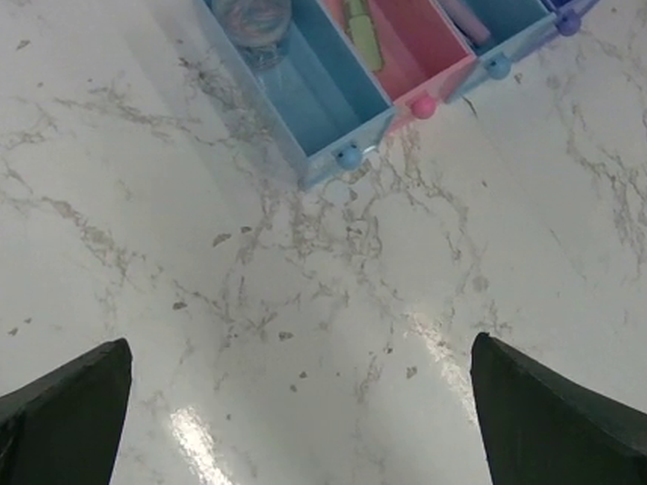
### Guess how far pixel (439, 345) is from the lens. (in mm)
476 mm.

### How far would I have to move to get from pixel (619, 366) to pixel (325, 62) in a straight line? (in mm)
Straight line: 349 mm.

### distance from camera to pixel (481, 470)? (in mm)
Somewhere near 461 mm.

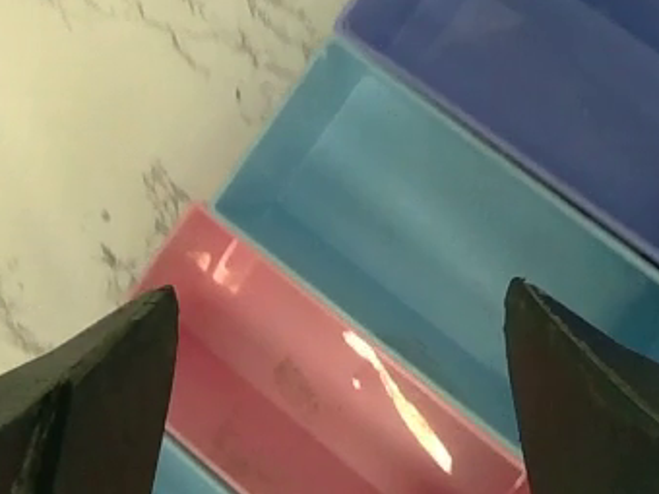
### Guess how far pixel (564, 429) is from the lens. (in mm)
110 mm.

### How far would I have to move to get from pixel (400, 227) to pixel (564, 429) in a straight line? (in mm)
Straight line: 211 mm.

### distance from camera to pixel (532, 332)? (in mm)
Somewhere near 129 mm.

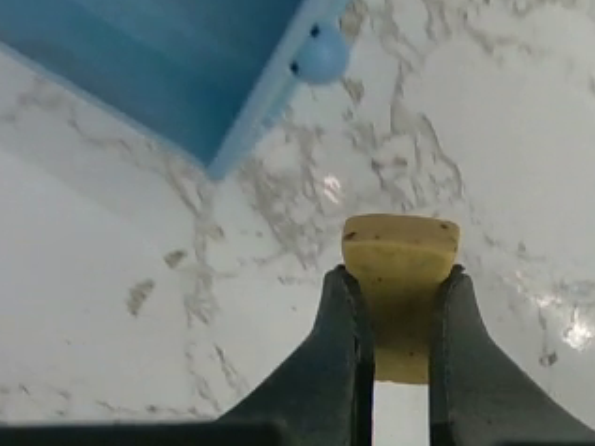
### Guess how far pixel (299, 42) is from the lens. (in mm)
182 mm.

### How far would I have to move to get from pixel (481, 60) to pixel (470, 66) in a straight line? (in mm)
Straight line: 4 mm.

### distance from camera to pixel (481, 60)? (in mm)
Somewhere near 252 mm.

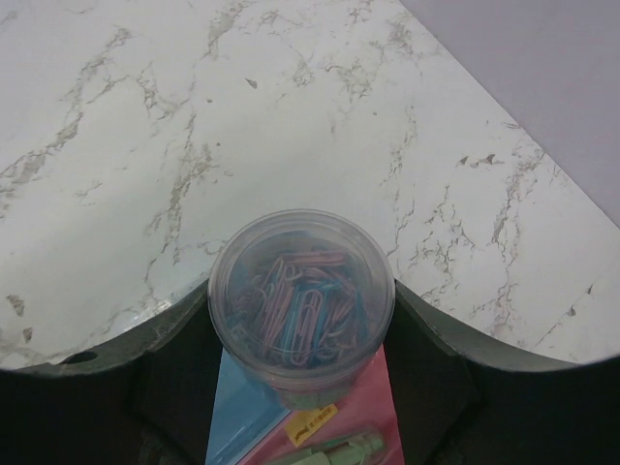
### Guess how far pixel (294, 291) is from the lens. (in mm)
129 mm.

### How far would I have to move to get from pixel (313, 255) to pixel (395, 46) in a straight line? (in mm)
Straight line: 279 mm.

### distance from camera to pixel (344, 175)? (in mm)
Somewhere near 293 mm.

